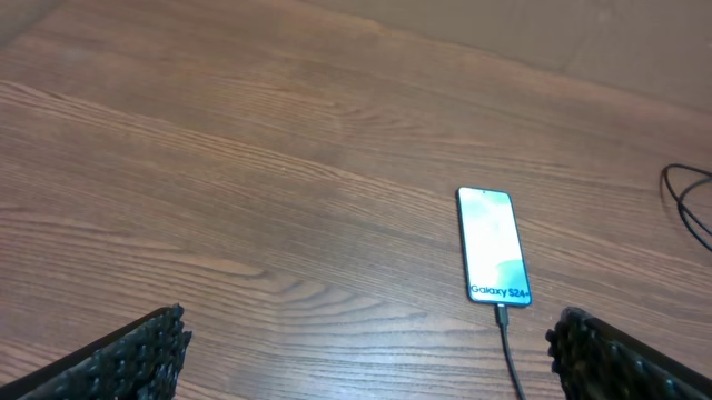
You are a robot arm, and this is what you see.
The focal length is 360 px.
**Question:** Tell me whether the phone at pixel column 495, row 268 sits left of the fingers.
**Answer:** No.

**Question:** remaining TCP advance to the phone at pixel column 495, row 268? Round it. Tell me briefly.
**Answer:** 28 centimetres in the pointing direction.

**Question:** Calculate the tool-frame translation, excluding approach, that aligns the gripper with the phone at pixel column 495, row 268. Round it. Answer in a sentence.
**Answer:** The gripper should go 17 centimetres to the right and 19 centimetres down.

